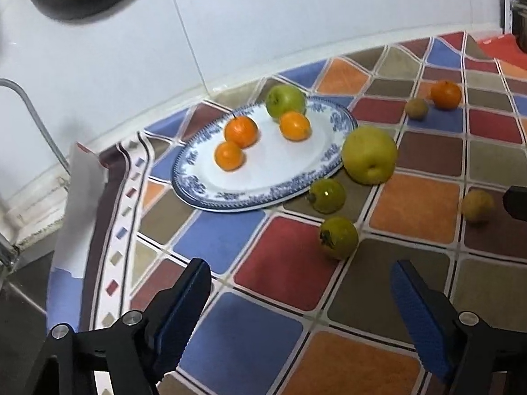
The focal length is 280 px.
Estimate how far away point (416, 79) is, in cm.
39.1
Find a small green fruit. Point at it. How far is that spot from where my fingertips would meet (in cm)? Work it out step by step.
Where the fingertips would meet: pixel (298, 261), depth ~ 13.1 cm
Small green fruit: pixel (339, 238), depth ~ 17.9 cm
Ahead = object depth - fingertip depth = 17.9 - 13.1 = 4.8 cm
Right of the fingertips ~ 2.7 cm
Down from the fingertips ~ -0.3 cm
Straight-line distance = sqrt(ahead**2 + right**2 + down**2) = sqrt(4.8**2 + 2.7**2 + (-0.3)**2) = 5.5 cm
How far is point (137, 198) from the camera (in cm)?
30.7
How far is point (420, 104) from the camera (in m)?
0.292
